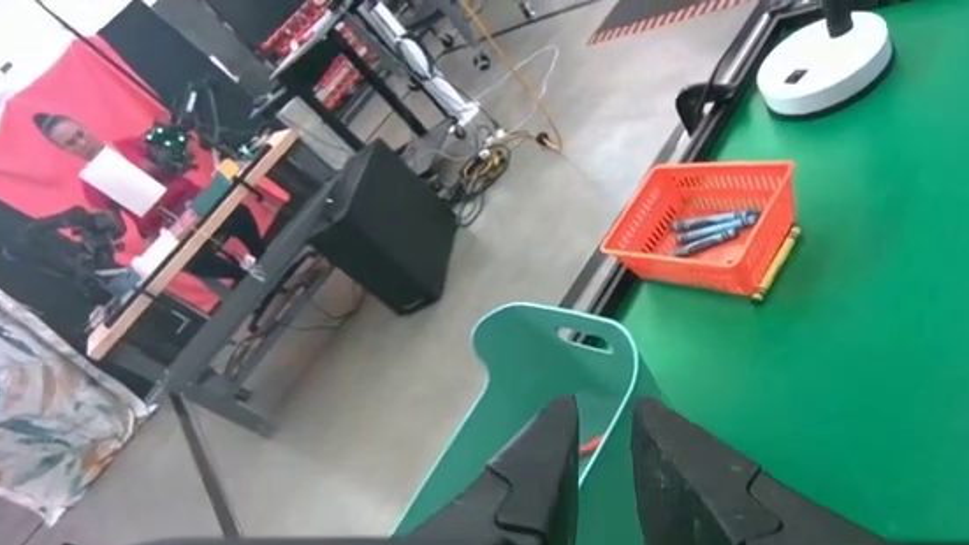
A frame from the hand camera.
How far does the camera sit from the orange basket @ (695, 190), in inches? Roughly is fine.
22 in.
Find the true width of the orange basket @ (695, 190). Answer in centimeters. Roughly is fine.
17 cm.
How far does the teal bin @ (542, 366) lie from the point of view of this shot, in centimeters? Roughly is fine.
49 cm.
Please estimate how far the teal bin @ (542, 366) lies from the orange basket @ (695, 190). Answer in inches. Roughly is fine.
9 in.
